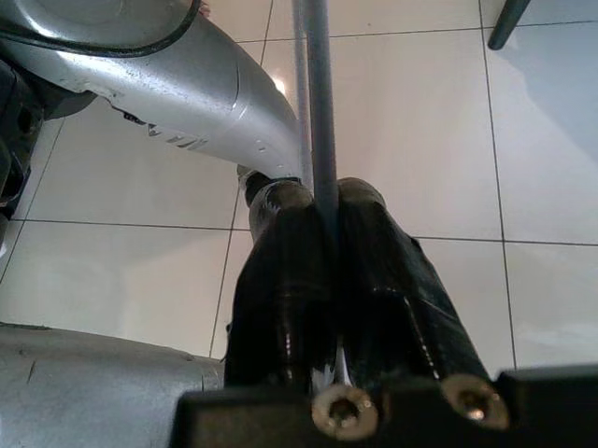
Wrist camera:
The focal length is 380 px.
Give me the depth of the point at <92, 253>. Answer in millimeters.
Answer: The point at <92, 253> has a depth from the camera of 848 millimeters.
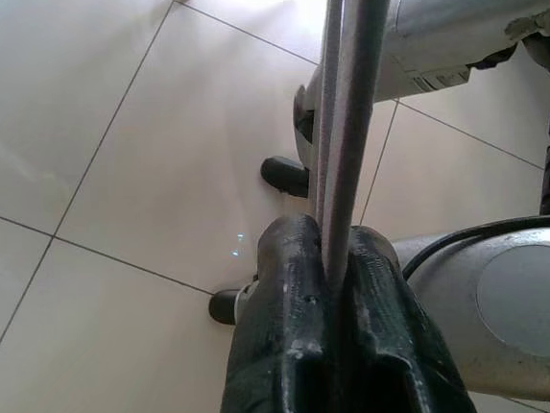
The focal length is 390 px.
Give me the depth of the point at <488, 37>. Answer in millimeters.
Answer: The point at <488, 37> has a depth from the camera of 268 millimeters.
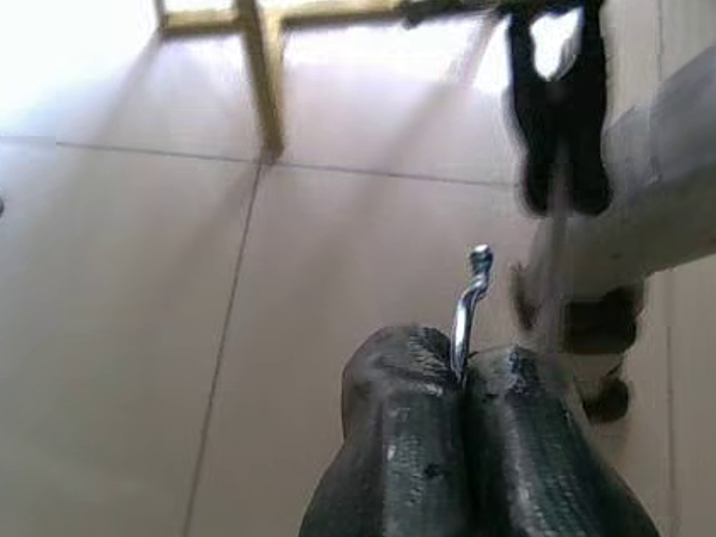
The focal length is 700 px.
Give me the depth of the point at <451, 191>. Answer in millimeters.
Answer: The point at <451, 191> has a depth from the camera of 882 millimeters.
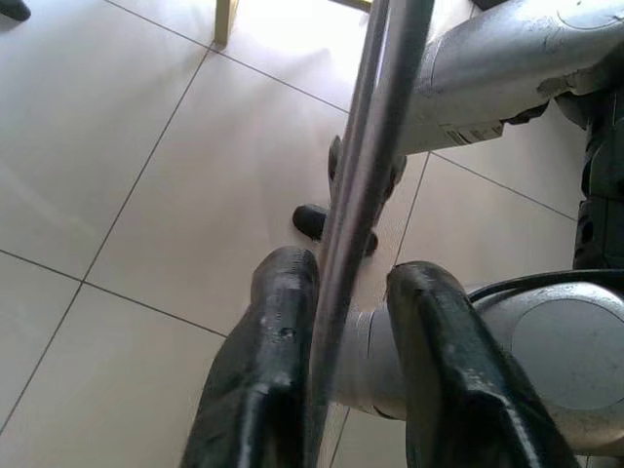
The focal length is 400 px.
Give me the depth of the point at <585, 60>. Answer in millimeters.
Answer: The point at <585, 60> has a depth from the camera of 241 millimeters.
